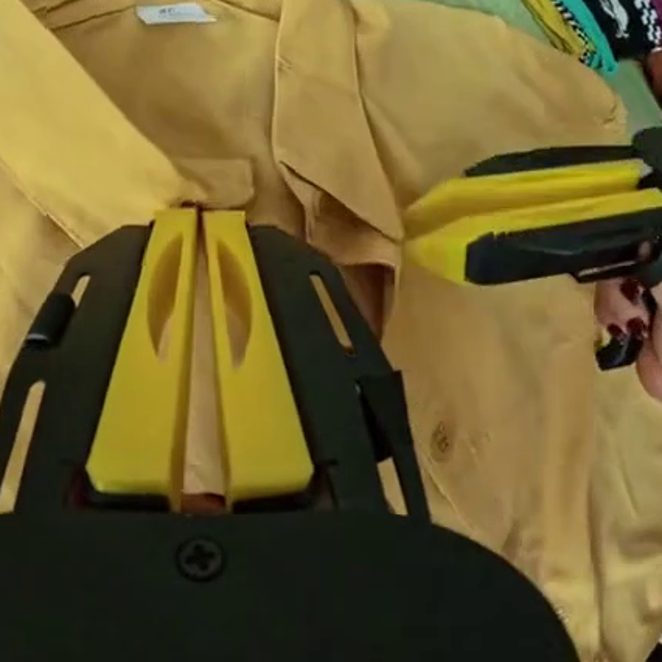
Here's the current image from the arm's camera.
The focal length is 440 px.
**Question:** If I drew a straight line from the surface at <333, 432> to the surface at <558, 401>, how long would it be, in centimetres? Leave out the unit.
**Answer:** 32.4

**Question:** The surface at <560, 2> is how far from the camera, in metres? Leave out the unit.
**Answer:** 0.490

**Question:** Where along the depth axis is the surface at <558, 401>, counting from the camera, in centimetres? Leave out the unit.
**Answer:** 34.0

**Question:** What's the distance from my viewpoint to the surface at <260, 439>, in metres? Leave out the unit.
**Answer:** 0.074

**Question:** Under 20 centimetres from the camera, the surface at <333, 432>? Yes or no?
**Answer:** yes

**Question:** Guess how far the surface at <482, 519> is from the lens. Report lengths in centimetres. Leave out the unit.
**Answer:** 28.5

